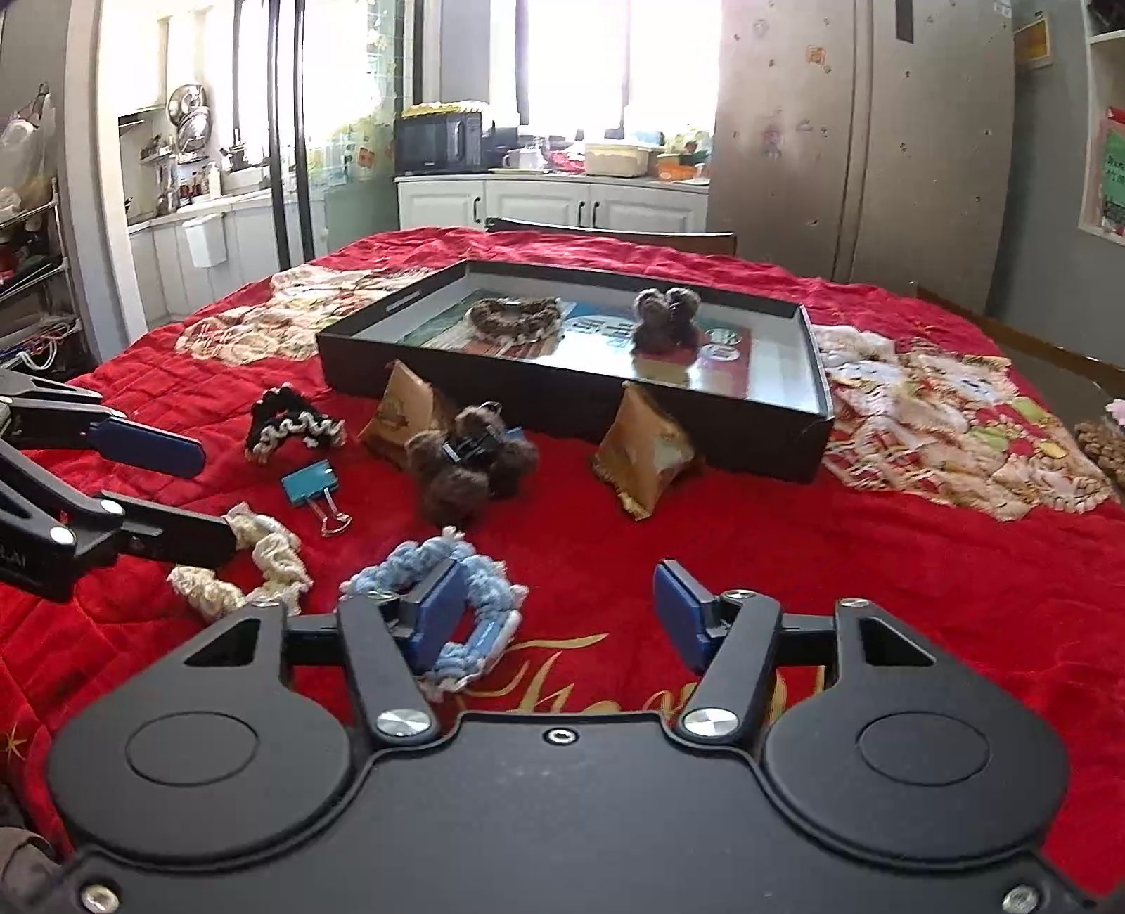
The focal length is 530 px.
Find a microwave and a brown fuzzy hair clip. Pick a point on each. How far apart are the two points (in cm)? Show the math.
Microwave: at (431, 144), depth ~ 193.1 cm
Brown fuzzy hair clip: at (474, 465), depth ~ 22.9 cm
Gap across the image ~ 138.1 cm
Depth gap = 193.1 - 22.9 = 170.2 cm
Straight-line distance = sqrt(gap across the image**2 + depth gap**2) = sqrt(138.1**2 + 170.2**2) = 219.2 cm
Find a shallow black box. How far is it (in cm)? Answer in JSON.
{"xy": [771, 423], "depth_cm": 24.5}
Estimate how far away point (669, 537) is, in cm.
22.2
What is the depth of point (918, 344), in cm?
44.6
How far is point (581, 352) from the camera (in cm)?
37.9
